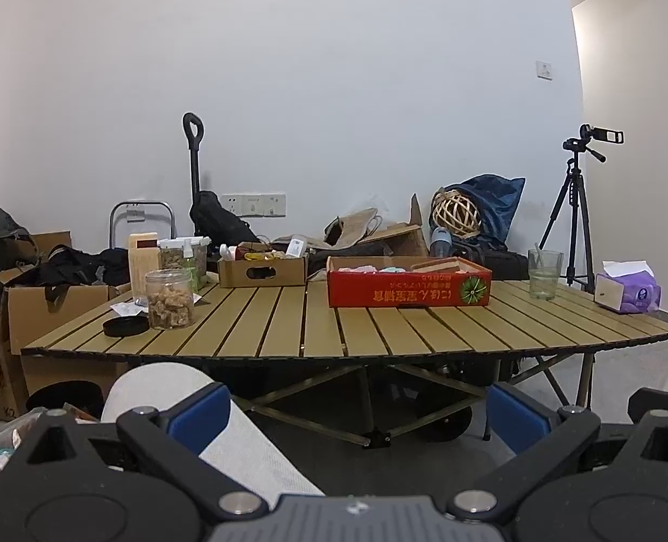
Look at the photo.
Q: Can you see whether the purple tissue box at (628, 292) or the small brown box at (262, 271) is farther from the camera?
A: The small brown box
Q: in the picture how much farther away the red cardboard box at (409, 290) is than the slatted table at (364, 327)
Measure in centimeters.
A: Around 11.2 cm
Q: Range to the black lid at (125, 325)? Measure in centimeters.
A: Around 61.1 cm
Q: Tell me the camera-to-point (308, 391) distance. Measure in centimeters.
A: Around 66.3 cm
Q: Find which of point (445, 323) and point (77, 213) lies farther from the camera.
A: Point (77, 213)
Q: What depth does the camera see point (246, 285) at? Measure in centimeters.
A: Around 98.1 cm
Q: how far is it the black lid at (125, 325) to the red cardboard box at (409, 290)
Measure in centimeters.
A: Around 52.6 cm
